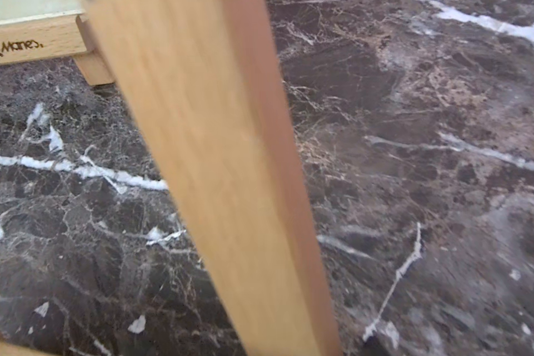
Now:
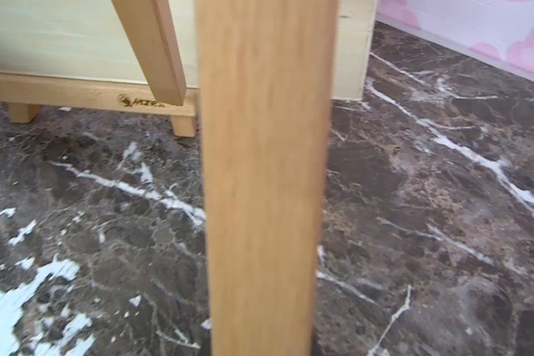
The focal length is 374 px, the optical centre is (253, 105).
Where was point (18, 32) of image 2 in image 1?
out of view
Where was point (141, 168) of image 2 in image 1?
[50, 134]
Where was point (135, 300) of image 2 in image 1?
[41, 309]
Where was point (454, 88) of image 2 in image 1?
out of view
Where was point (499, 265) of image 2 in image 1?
out of view
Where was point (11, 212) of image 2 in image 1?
out of view
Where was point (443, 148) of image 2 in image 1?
[451, 24]
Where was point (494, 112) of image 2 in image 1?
out of view
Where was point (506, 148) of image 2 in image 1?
out of view
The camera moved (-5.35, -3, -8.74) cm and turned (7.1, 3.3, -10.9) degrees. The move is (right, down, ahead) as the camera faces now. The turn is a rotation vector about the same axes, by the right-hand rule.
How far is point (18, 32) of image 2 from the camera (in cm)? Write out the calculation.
Match in image 1: out of view, so can't triangulate
Depth by eye ≈ 30.0 cm
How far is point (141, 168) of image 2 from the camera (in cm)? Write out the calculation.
Match in image 1: (50, 134)
Lens distortion: small
Without the rotation = (50, 134) rotated by (-7.1, -3.3, 10.9) degrees = (12, 140)
Shift in x = 12 - 141 = -129 px
Pixels from centre = 12 - 253 = -241 px
Depth = (focal length × move right - pixels from centre × move ahead) / shift = (374 × (-5.35) - (-241) × (-8.74)) / (-129) = (-2000.9 - 2106.34) / (-129) = -4107.24 / (-129) = 31.8 cm
